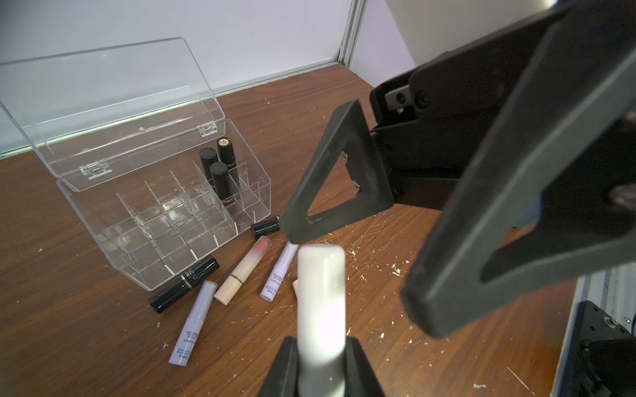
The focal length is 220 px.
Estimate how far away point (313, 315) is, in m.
0.08
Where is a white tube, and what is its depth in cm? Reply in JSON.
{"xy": [321, 258], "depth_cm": 8.2}
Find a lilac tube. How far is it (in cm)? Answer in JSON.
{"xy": [279, 270], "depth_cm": 28.5}
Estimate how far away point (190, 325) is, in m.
0.24
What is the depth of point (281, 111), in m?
0.48
